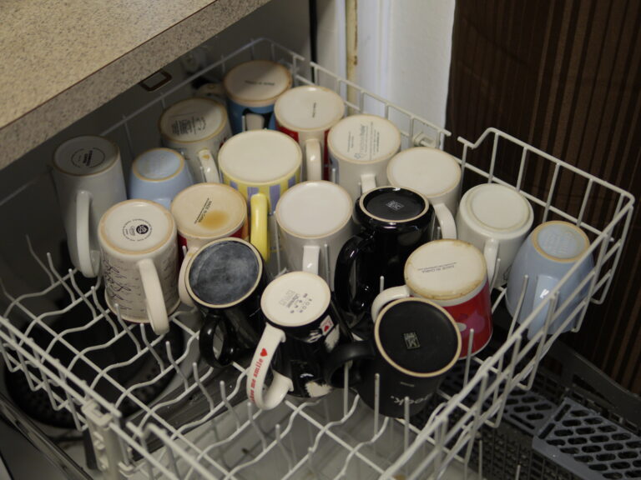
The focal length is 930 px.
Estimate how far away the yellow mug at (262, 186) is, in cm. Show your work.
Opposite edges: (265, 129), (265, 259)
True size ≈ 14.9 cm
Size in pixels = 259 - 129 = 130 px
Depth = focal length × true size / size in pixels = 930 × 14.9 / 130 = 106.6 cm
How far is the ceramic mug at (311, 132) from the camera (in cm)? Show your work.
Opposite edges: (309, 85), (309, 180)
True size ≈ 11.5 cm
Size in pixels = 180 - 85 = 95 px
Depth = focal length × true size / size in pixels = 930 × 11.5 / 95 = 112.6 cm
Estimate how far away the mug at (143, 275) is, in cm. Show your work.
Opposite edges: (145, 199), (156, 334)
True size ≈ 14.2 cm
Size in pixels = √((156 - 145)² + (334 - 199)²) = 135 px
Depth = focal length × true size / size in pixels = 930 × 14.2 / 135 = 97.8 cm
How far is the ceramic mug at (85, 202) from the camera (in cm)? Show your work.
Opposite edges: (68, 140), (95, 276)
True size ≈ 15.2 cm
Size in pixels = √((95 - 68)² + (276 - 140)²) = 139 px
Depth = focal length × true size / size in pixels = 930 × 15.2 / 139 = 101.7 cm
